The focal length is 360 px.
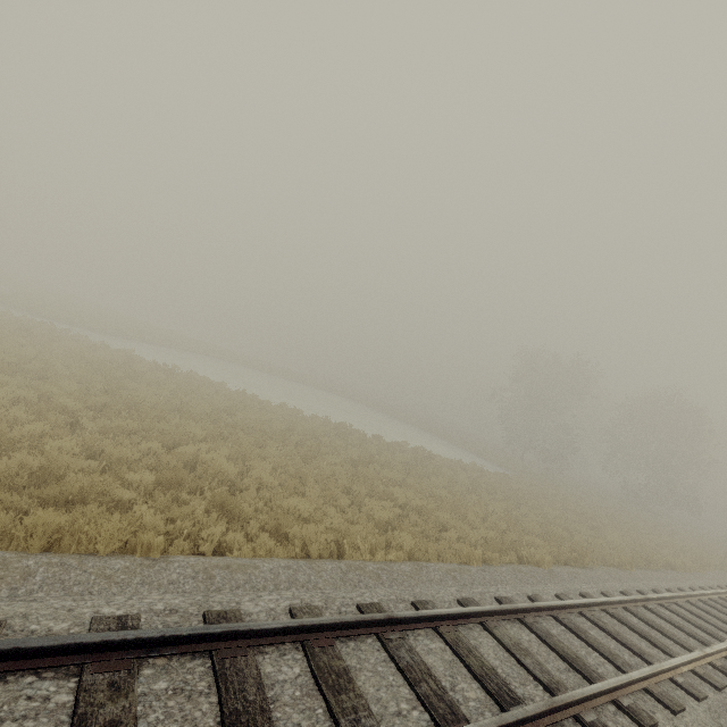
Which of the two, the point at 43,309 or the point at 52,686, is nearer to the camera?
the point at 52,686

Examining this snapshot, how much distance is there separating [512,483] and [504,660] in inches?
813

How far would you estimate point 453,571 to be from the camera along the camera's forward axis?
25.8ft

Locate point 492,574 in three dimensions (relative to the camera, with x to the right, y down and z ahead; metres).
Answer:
(2.99, 4.89, 8.44)

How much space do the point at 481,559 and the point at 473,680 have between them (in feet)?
14.8

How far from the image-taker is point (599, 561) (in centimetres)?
1309

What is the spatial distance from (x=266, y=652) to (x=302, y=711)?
721 mm

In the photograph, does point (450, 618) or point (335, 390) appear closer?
point (450, 618)

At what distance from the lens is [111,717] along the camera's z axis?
283 cm

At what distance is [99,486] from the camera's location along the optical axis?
6367 millimetres

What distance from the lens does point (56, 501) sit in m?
5.79

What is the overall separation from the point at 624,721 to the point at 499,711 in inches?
82.4

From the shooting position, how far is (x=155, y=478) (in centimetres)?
754

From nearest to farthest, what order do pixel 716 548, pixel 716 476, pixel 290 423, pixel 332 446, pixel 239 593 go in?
pixel 239 593 → pixel 332 446 → pixel 290 423 → pixel 716 548 → pixel 716 476

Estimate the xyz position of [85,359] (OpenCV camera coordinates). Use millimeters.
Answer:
(-12070, -173, 15797)

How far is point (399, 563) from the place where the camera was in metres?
7.42

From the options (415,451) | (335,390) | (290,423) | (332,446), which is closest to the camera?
(332,446)

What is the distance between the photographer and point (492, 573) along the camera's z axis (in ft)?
27.9

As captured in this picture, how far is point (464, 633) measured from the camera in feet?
18.3

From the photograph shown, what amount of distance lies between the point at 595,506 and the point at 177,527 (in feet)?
98.1

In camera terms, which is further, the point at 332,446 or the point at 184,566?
the point at 332,446

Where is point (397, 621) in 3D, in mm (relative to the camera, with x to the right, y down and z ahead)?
(465, 3588, 5047)
